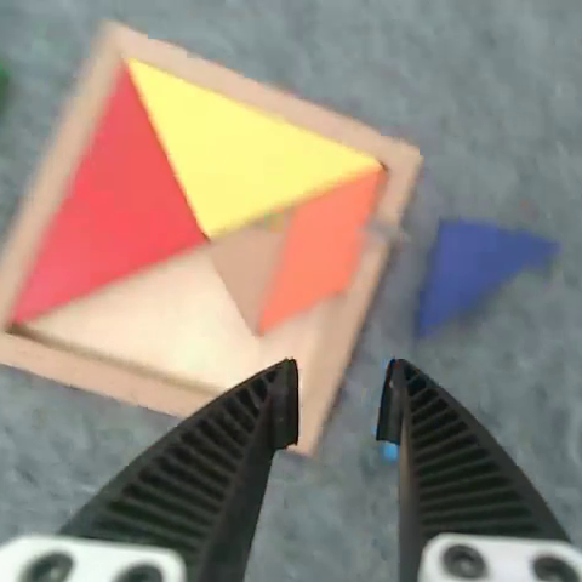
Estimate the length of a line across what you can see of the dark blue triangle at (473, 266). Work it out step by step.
Physical size ~ 3.5 cm
Opposite edges: (445, 219), (489, 293)
Size in the image = sqrt((489 - 445)**2 + (293 - 219)**2) = 86 px
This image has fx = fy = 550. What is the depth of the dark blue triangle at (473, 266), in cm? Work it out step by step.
Distance = focal length * physical size / size in the image = 550 * 3.5 / 86 = 22.4 cm
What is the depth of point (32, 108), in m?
0.201
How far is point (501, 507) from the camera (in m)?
0.086
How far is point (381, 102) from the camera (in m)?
0.223
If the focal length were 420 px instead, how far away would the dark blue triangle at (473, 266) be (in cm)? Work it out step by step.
Distance = focal length * physical size / size in the image = 420 * 3.5 / 86 = 17.1 cm
